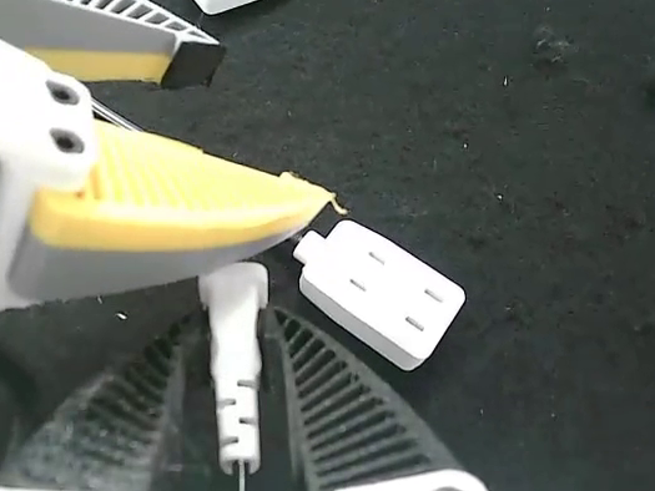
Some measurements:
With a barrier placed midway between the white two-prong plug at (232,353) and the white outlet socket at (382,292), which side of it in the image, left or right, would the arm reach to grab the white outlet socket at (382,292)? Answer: Right
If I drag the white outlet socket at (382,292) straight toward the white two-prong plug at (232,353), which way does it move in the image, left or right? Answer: Left
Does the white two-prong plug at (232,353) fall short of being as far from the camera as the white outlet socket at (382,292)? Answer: Yes
